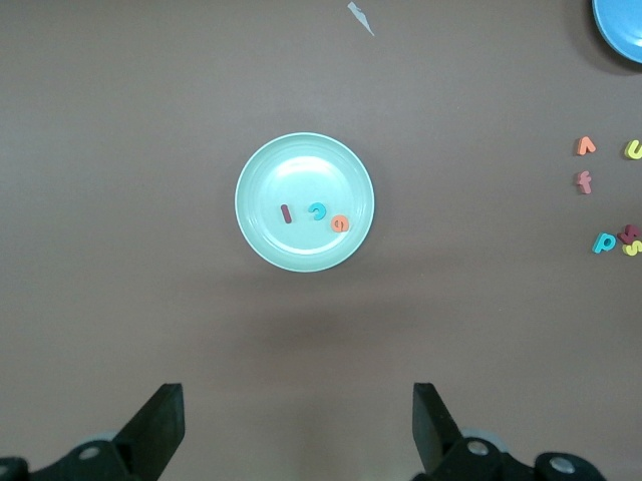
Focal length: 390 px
Depth of the green plate from the viewer?
A: 32.1 cm
B: 18.5 cm
C: 55.9 cm
-> C
Do you know how wide the green plate is?
A: 12.8 cm
B: 30.6 cm
C: 19.8 cm
-> C
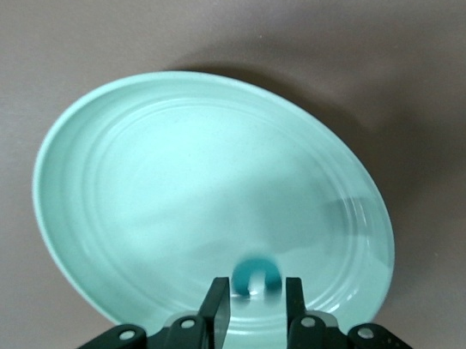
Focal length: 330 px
Depth of the green plate from the viewer?
A: 28.9 cm
B: 18.7 cm
C: 44.8 cm
D: 12.1 cm
-> B
